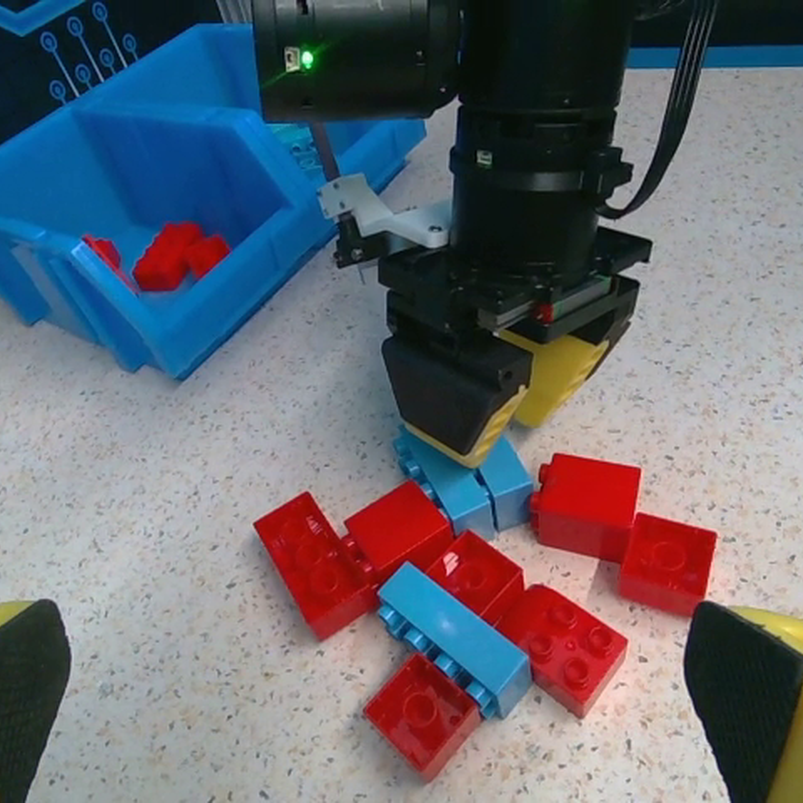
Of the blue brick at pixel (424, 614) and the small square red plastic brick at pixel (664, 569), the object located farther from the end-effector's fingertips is the small square red plastic brick.
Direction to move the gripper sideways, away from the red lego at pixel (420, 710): left.
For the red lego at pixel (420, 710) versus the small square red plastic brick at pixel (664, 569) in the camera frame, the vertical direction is down.
